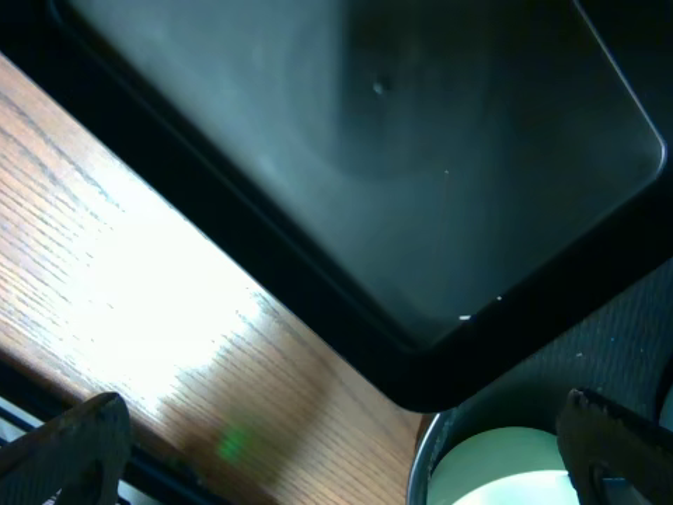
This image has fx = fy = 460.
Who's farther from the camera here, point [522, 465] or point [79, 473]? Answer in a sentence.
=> I think point [522, 465].
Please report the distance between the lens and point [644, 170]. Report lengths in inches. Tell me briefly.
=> Roughly 8.6 inches.
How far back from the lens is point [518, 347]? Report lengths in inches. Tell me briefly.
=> 8.7 inches or so.
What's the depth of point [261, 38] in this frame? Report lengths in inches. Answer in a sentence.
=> The camera is 7.8 inches from point [261, 38].
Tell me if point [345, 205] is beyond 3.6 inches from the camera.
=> Yes
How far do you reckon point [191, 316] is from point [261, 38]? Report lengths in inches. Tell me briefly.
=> 5.8 inches or so.
